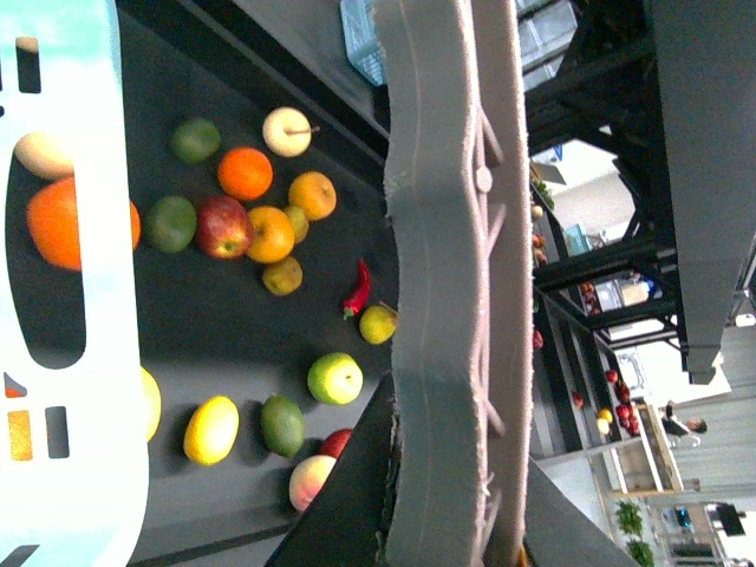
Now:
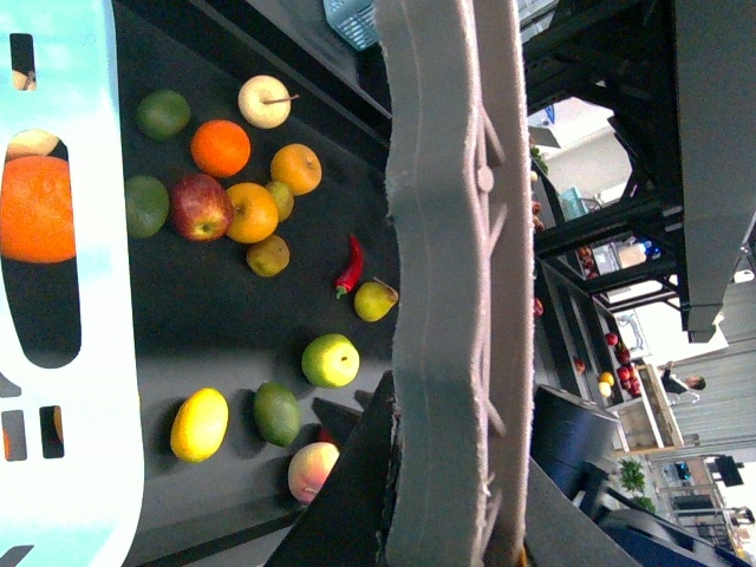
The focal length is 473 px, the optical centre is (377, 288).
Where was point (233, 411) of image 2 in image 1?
[242, 420]
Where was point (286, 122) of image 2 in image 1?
[306, 152]
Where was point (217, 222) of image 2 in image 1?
[239, 242]
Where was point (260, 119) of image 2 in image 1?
[282, 148]
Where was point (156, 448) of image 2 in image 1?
[169, 450]
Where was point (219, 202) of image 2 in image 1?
[241, 223]
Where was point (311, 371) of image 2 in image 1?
[316, 387]
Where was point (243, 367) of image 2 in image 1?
[254, 380]
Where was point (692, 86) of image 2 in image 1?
[679, 142]
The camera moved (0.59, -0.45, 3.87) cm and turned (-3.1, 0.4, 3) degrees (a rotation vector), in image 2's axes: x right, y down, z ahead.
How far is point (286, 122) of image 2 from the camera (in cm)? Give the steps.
Same point in image 1: (306, 152)
Lens distortion: small
Without the rotation = (306, 152) rotated by (3.1, -0.4, -3) degrees = (294, 128)
Shift in x = 294 − 286 = 8 px, too small to triangulate
Estimated depth ≈ 85.7 cm
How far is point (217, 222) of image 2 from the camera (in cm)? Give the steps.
Same point in image 1: (239, 242)
Lens distortion: small
Without the rotation = (239, 242) rotated by (3.1, -0.4, -3) degrees = (232, 223)
Shift in x = 232 − 217 = 15 px
Pixels from centre = 232 − 377 = -145 px
Depth = (focal length × move right − pixels from centre × move ahead) ÷ shift = (473 × 0.59 − (-145) × 3.87) ÷ 15 = (279.07 − (-561.15)) ÷ 15 = 840.22 ÷ 15 = 56.0 cm
